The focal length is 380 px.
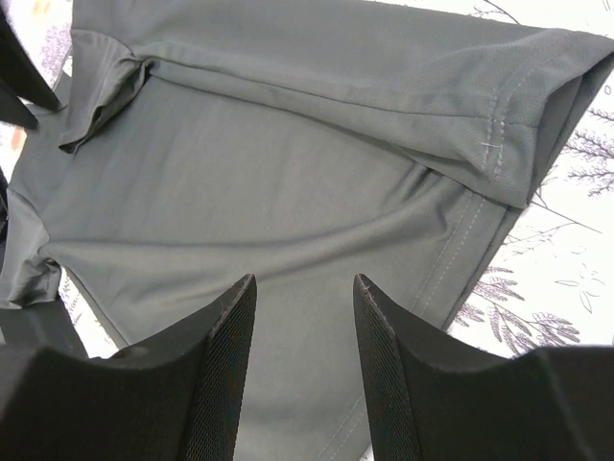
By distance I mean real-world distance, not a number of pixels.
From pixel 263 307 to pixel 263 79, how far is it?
17.2 cm

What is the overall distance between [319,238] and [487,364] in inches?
7.06

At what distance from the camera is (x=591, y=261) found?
0.170 meters

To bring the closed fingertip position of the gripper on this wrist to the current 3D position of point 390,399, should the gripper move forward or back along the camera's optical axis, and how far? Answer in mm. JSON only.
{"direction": "back", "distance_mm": 68}

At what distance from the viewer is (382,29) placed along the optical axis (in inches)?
9.65

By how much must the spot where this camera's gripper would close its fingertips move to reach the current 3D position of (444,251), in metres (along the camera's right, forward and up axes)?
(0.076, 0.055, 0.010)

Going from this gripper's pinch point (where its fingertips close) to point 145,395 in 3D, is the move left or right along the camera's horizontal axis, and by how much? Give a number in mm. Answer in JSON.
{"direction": "left", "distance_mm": 20}

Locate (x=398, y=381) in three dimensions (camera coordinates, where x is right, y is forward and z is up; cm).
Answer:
(1.8, 7.4, -2.9)

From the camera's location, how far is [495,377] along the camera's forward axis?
42 mm

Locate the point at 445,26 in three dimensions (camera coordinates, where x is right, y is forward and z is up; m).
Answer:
(0.083, 0.223, 0.124)

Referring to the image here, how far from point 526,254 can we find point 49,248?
0.474m

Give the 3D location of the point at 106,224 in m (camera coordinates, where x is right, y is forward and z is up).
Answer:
(-0.207, 0.386, 0.011)

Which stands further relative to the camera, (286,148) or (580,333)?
(286,148)

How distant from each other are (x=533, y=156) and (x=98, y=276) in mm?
385

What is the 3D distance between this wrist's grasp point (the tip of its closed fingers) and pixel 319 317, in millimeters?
96

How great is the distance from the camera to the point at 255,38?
1.004ft

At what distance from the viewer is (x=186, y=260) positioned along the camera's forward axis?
1.024ft

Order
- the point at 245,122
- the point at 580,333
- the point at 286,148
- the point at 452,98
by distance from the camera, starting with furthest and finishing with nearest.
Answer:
the point at 245,122 → the point at 286,148 → the point at 452,98 → the point at 580,333

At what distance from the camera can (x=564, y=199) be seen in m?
0.179

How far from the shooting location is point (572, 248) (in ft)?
0.572

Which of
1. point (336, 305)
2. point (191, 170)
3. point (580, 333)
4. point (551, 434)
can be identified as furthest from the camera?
point (191, 170)

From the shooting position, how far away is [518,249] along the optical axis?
18.6cm

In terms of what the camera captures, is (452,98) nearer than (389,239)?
Yes

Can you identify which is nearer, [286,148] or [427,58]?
[427,58]

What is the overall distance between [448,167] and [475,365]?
0.152 m

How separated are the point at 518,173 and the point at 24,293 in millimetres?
533

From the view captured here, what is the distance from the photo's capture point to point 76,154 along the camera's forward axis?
0.441 m
